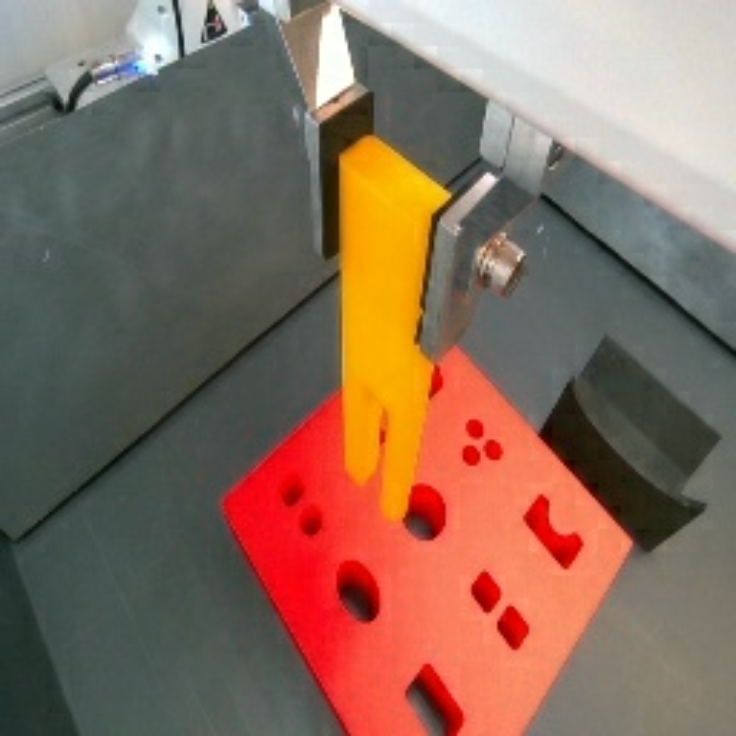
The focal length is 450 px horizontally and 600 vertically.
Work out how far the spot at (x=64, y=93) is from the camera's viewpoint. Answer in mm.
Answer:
About 655 millimeters.
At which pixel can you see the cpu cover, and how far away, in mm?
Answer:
I'd need a view that shows the cpu cover, and this one doesn't.
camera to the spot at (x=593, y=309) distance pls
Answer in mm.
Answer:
Roughly 517 millimeters from the viewpoint.
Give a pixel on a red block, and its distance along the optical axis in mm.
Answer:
(x=317, y=590), 322 millimeters
